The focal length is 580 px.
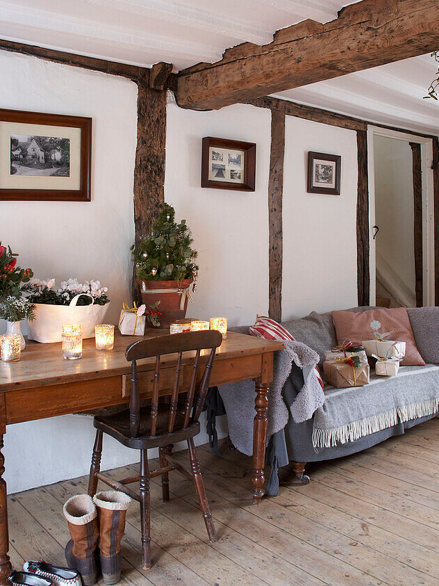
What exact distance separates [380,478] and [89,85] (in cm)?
261

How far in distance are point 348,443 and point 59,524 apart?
157cm

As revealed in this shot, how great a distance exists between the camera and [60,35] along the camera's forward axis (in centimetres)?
275

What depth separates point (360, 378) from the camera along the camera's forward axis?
11.0ft

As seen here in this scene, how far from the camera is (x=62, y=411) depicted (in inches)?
84.4

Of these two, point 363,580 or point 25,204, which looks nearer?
point 363,580

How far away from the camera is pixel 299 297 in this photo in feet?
14.0

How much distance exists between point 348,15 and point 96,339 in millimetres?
1776

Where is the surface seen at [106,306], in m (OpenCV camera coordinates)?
(-0.55, 0.06, 2.83)

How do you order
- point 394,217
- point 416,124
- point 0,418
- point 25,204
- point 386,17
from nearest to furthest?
1. point 0,418
2. point 386,17
3. point 25,204
4. point 416,124
5. point 394,217

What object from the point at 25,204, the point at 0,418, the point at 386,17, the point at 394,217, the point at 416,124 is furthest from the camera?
the point at 394,217

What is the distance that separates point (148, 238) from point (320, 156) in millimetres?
1788

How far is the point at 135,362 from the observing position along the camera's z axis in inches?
86.4

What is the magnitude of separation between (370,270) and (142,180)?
7.67 ft

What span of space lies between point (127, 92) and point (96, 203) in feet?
2.15

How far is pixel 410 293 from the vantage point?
18.9 ft

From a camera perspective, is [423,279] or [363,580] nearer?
[363,580]

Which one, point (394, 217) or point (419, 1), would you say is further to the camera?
point (394, 217)

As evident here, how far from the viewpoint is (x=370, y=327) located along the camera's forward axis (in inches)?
161

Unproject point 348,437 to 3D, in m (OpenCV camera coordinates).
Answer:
(0.70, 0.78, 3.16)

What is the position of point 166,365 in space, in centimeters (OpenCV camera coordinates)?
(-22, 30, 242)

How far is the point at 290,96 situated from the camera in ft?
13.1

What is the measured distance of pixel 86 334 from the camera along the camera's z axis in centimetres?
277
